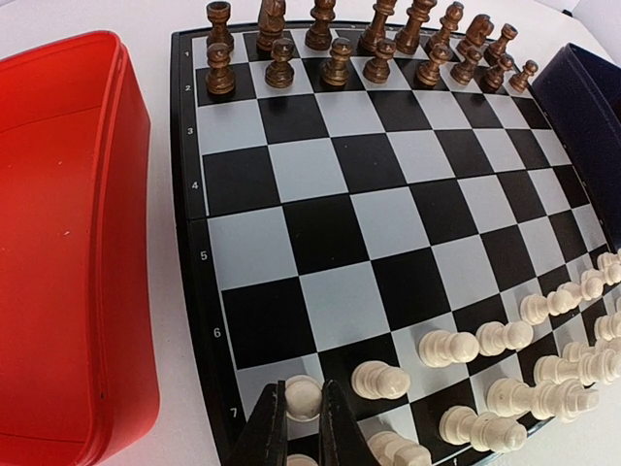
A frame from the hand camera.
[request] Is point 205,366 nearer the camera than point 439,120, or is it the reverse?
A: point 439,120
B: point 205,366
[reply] B
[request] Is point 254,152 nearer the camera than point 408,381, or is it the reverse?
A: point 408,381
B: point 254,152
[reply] A
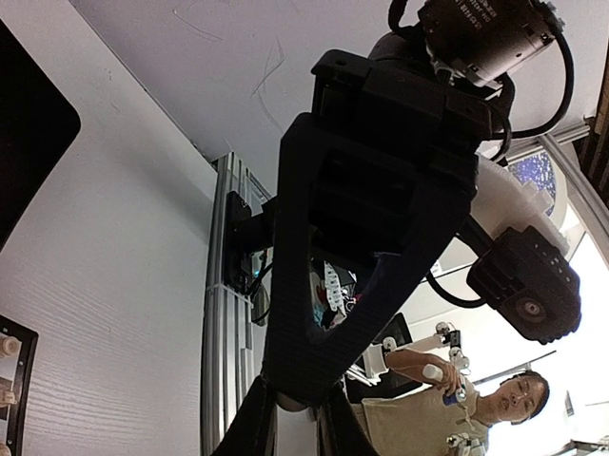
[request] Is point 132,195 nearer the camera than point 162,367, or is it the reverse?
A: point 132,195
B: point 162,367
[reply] B
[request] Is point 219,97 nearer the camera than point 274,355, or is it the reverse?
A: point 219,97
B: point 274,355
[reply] B
